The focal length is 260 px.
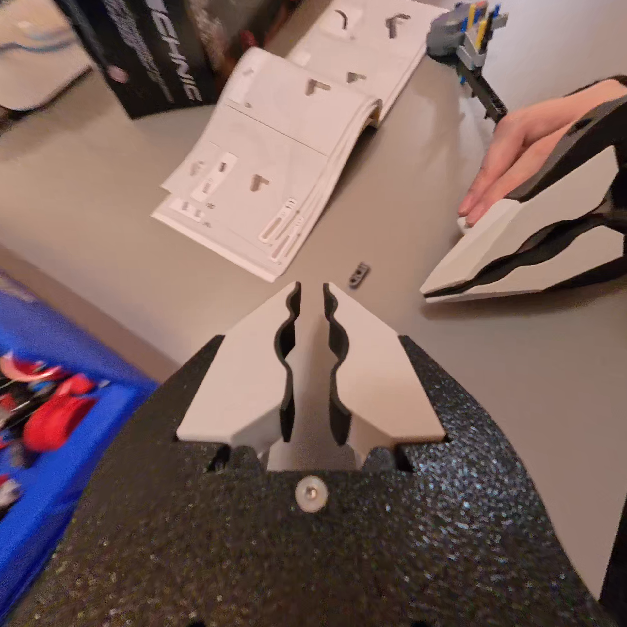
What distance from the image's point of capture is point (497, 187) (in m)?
0.152

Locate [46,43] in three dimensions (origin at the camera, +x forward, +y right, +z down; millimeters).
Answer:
(288, -292, -296)

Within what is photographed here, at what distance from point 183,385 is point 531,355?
0.221 metres

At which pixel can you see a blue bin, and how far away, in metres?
(61, 407), 0.157 metres

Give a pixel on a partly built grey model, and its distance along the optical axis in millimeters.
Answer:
[464, 40], 250 millimeters

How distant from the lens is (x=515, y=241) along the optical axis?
0.139 m

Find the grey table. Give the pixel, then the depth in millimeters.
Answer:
(102, 176), 243 millimeters

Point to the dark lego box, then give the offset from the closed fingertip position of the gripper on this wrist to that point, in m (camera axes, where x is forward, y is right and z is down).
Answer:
[149,57], offset (0.070, -0.139, -0.202)

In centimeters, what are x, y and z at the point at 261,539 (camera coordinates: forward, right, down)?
(4.4, -0.9, 3.8)

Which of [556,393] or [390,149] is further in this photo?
[390,149]

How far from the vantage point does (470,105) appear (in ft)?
0.845

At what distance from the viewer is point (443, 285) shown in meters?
0.156

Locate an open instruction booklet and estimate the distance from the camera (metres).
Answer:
[271,163], 0.230 metres

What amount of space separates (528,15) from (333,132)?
11.97 inches

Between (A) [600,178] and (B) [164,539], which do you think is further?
(A) [600,178]

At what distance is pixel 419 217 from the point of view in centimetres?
22.2

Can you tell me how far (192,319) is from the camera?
200 mm

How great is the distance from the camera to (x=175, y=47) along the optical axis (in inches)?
8.66

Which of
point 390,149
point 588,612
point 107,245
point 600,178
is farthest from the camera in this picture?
point 390,149

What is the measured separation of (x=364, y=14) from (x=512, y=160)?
29.1cm

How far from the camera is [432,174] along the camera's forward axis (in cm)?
23.5

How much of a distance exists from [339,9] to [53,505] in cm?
49.9
